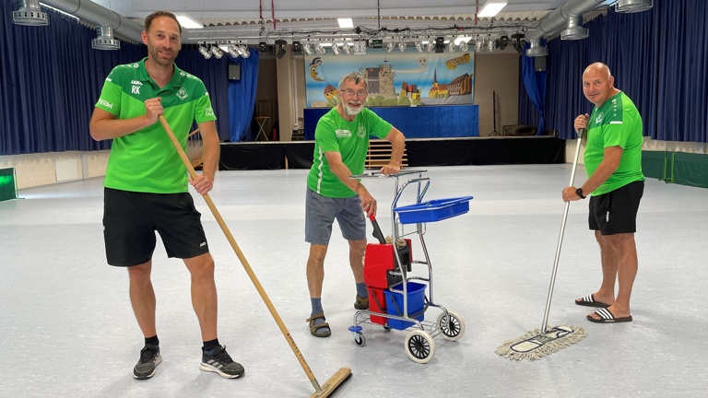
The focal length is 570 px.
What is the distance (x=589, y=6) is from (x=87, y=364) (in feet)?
36.0

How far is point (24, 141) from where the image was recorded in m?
11.5

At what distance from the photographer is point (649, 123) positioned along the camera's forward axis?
37.4 ft

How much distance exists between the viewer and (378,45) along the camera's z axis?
558 inches

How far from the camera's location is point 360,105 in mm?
2971

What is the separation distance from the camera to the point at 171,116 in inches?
95.8

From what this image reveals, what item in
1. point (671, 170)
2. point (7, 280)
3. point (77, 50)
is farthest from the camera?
point (77, 50)

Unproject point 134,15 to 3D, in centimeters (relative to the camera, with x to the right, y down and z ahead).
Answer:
(-528, -442, 1376)

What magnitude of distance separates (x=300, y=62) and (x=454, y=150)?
6022 millimetres

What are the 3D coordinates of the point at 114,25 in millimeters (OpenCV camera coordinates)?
(-5216, -3789, 12492)

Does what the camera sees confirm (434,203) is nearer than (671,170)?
Yes

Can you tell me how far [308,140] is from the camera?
1739 cm

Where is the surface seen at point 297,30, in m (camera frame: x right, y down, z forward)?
(-1.43, -4.26, 14.50)

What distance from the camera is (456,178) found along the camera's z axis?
12211mm

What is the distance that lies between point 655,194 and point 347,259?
5953 millimetres

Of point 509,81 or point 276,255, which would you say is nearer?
point 276,255

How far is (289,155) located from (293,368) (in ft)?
46.5

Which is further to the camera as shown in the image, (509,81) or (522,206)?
(509,81)

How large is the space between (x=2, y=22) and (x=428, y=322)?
10987mm

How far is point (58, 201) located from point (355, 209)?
26.0 feet

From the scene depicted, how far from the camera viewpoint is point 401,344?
9.49 feet

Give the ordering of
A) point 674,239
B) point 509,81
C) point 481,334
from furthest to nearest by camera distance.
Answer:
point 509,81 → point 674,239 → point 481,334

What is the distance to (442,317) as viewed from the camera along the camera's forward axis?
289cm
